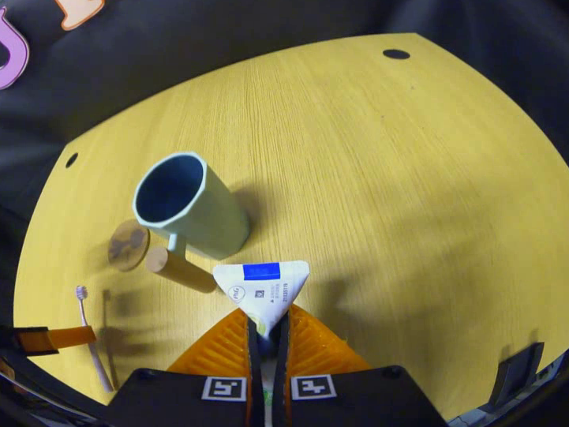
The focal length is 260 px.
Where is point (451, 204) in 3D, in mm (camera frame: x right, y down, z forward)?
(169, -9, 215)

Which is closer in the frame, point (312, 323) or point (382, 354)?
point (312, 323)

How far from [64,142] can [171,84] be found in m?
0.445

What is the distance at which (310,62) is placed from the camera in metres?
0.408

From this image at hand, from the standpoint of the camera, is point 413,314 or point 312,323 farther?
point 413,314

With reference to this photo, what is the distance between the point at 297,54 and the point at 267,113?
234mm

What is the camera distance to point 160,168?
210 mm

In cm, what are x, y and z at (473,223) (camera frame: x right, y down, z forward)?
(18.8, 1.4, 19.8)

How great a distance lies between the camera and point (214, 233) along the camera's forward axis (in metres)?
0.210

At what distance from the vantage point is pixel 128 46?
0.356m

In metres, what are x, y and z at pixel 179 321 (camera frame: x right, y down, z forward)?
(-0.109, 0.132, 0.230)

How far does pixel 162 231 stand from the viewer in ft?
0.595

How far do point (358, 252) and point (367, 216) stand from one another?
0.041 metres

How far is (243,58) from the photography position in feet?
1.561

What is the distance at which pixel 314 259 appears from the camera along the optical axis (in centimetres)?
22.9

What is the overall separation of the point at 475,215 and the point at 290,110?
291 mm

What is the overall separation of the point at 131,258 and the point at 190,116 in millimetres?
302

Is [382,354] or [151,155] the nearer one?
[382,354]

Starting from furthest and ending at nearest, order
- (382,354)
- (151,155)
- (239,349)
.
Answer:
1. (151,155)
2. (382,354)
3. (239,349)

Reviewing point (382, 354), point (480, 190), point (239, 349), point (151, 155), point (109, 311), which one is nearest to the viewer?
point (239, 349)

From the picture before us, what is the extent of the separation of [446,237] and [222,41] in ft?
1.886

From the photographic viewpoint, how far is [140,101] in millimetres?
534

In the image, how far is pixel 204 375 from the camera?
75 millimetres
